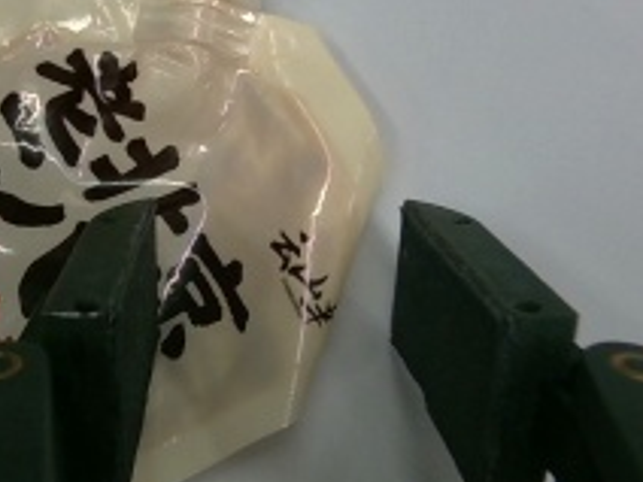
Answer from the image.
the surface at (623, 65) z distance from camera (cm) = 13.2
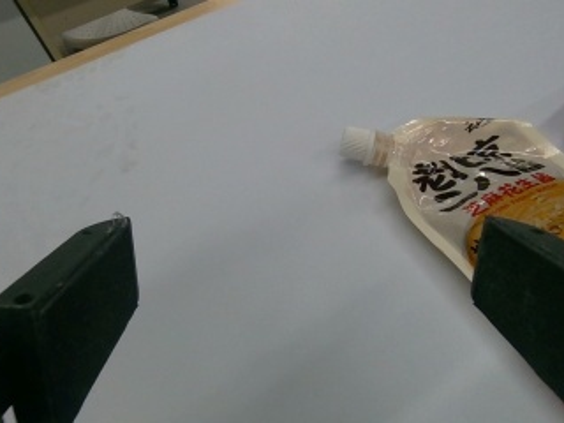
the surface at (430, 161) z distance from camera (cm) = 20.9
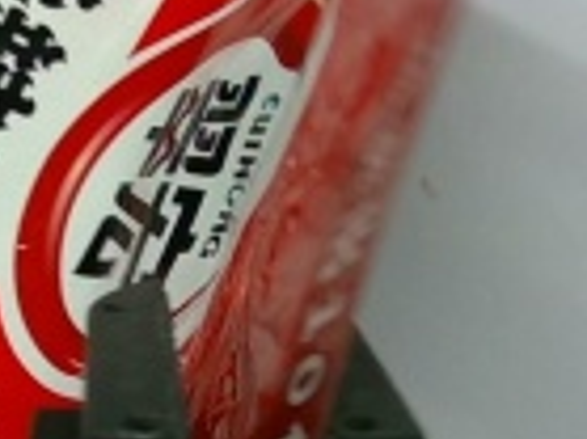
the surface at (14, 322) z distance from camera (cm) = 14.5
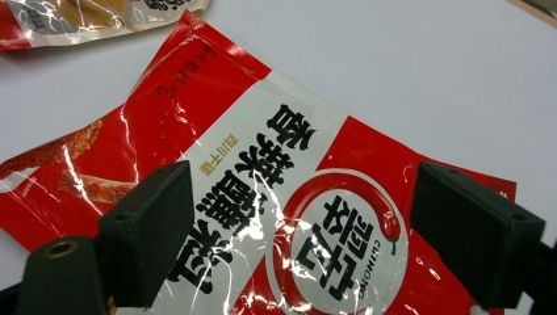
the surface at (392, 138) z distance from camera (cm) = 18.0
